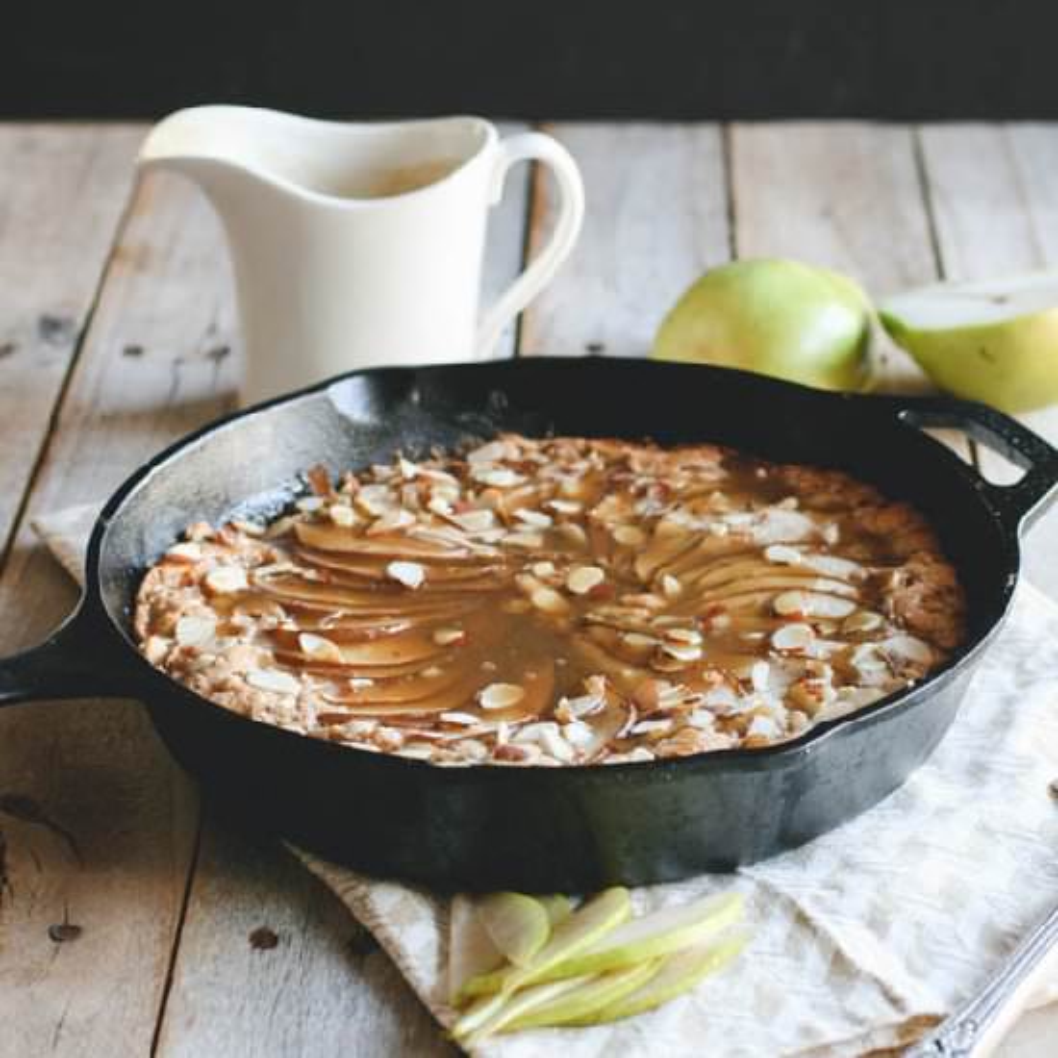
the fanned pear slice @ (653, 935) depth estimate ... 31.1 inches
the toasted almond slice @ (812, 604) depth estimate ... 34.9 inches
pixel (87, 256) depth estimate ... 47.8 inches
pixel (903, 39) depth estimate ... 54.7 inches
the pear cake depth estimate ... 35.1 inches
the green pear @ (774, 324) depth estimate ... 41.2 inches
